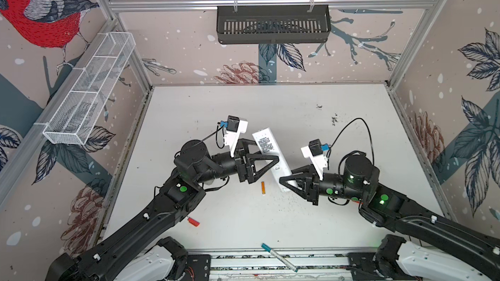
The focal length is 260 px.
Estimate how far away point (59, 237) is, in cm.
74.5
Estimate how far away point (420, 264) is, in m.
0.582
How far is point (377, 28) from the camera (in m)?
1.066
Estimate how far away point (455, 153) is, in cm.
87.1
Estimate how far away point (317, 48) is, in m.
1.161
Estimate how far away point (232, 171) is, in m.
0.612
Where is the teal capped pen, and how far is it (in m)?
(263, 245), 0.787 m
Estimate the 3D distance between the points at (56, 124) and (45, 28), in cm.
27.4
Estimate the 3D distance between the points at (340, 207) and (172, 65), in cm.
94.3
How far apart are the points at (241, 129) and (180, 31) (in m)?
0.677
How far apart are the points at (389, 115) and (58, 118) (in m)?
1.201
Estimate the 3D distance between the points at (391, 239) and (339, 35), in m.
0.783
